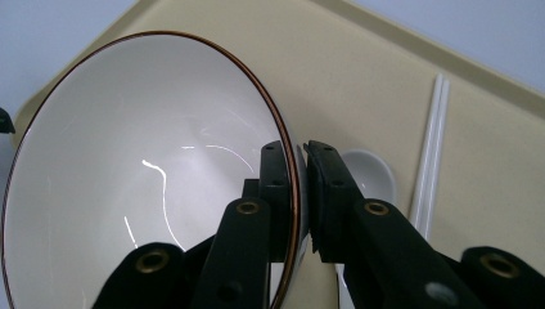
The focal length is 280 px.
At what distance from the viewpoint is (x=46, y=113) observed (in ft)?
0.528

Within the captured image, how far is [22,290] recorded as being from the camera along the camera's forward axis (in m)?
0.164

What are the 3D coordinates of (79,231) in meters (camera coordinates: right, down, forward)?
(-0.131, 0.052, 0.188)

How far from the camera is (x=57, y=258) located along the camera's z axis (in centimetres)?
18.1

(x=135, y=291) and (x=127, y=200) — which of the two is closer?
(x=135, y=291)

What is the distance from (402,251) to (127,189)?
18.4cm

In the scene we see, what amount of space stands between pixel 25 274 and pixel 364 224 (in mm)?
204

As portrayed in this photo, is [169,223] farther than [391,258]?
Yes

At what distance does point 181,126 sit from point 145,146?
0.030 metres

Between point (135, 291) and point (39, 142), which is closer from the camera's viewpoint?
point (135, 291)

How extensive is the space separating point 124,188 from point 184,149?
52mm

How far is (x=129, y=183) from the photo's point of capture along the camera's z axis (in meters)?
0.193

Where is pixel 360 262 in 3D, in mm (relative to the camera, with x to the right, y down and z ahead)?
(22, 26, 69)

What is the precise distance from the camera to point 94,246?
0.621 feet

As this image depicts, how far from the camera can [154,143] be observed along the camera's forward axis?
0.618 feet

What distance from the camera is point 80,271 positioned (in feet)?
0.599

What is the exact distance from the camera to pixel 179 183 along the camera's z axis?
19.1 cm

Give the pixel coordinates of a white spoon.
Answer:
(369, 174)
